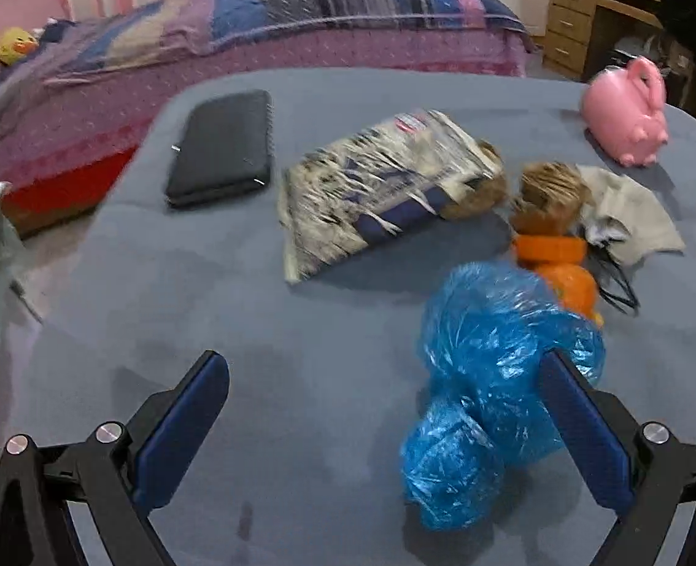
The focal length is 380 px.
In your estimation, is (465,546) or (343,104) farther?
(343,104)

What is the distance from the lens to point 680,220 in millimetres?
213

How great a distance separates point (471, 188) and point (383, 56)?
0.99m

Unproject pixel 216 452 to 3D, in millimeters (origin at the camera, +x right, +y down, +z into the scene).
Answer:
(-56, 71, 141)

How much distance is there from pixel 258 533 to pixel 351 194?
17.0cm

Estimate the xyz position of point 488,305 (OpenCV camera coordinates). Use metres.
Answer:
(0.047, 0.008, 0.122)

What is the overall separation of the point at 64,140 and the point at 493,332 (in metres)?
1.21

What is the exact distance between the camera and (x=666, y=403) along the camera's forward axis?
131 mm

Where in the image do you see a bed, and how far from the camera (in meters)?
(271, 24), 0.834 meters

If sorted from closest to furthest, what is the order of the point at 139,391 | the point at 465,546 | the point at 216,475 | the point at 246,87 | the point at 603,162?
the point at 465,546, the point at 216,475, the point at 139,391, the point at 603,162, the point at 246,87

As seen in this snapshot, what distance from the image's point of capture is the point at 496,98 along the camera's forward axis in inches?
13.09

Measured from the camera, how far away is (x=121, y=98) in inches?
32.16

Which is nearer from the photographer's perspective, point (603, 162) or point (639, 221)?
point (639, 221)

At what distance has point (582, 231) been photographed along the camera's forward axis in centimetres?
19.8

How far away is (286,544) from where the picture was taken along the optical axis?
0.381 ft

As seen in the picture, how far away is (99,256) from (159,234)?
0.162 ft

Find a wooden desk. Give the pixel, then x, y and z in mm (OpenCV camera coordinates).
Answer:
[584,11], at (1373, -1579, 1477)

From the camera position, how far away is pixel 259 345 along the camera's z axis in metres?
0.17

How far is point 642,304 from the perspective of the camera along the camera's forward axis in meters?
0.17
